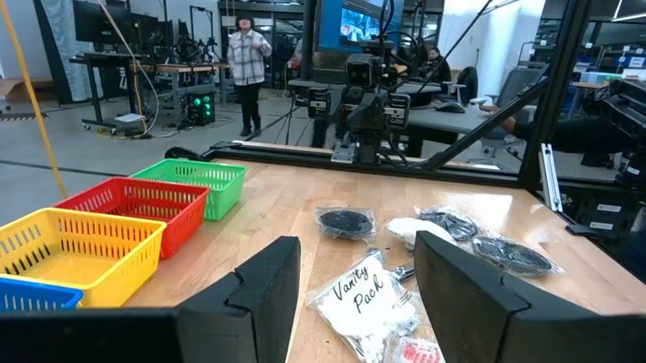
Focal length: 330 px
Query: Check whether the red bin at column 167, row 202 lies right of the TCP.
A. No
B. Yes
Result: A. No
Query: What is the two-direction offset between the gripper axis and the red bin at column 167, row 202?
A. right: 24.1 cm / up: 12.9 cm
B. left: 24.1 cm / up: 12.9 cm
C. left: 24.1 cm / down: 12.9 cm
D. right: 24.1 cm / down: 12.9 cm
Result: C. left: 24.1 cm / down: 12.9 cm
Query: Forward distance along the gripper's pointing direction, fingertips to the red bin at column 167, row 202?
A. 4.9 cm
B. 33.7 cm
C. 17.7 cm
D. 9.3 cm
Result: B. 33.7 cm
